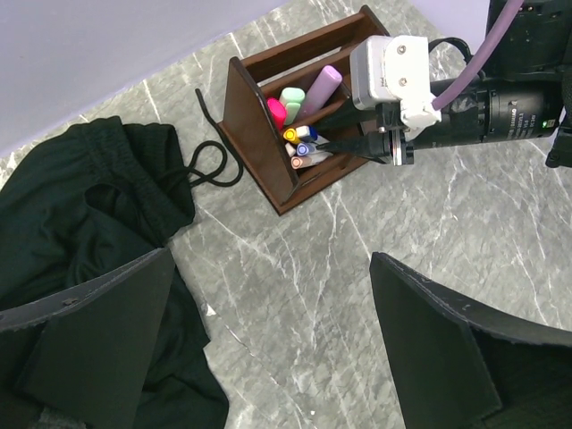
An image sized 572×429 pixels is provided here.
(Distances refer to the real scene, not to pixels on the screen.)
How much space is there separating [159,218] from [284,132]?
160mm

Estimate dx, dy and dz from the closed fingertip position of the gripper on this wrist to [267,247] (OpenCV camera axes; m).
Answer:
(-0.015, 0.020, 0.282)

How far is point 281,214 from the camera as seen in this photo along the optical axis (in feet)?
1.443

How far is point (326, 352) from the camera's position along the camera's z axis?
41.0 centimetres

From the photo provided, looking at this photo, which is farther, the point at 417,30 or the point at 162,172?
the point at 417,30

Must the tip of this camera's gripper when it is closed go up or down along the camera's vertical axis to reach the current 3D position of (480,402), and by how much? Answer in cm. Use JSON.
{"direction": "down", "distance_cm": 1.8}

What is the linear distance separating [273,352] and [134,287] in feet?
1.036

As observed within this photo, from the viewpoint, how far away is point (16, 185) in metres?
0.350

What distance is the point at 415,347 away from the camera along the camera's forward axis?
9.9 centimetres

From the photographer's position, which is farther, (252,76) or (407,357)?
(252,76)

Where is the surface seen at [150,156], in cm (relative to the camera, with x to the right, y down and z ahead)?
(-15.6, -7.0, 40.6)

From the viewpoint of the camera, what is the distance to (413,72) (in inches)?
8.58

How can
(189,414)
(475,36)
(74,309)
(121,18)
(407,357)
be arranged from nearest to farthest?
(74,309), (407,357), (189,414), (121,18), (475,36)

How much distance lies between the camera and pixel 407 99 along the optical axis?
216 millimetres

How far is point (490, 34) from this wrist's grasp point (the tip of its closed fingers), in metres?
0.191

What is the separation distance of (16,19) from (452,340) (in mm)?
404

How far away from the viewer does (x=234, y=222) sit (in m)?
0.431

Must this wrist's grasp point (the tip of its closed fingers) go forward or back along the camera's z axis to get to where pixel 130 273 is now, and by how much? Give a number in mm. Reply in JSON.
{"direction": "back", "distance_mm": 38}

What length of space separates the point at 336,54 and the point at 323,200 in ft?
0.584

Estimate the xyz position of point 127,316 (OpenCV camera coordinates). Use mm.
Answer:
(-49, 31, 107)

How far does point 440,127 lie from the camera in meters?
0.284

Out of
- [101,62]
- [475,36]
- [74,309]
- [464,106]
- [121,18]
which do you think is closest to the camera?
[74,309]

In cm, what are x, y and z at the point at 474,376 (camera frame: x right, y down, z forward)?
(3.8, 3.2, 6.9)

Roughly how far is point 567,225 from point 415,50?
0.510m

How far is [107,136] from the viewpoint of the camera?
1.251 feet

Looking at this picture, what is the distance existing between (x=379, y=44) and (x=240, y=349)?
0.328 m

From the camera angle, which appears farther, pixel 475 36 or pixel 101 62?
pixel 475 36
